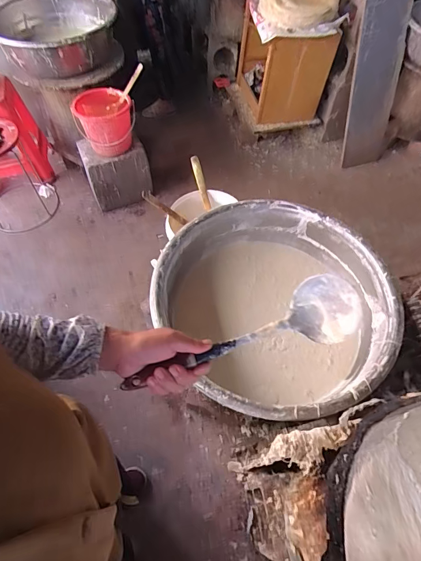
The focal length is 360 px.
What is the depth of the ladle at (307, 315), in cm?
47.9
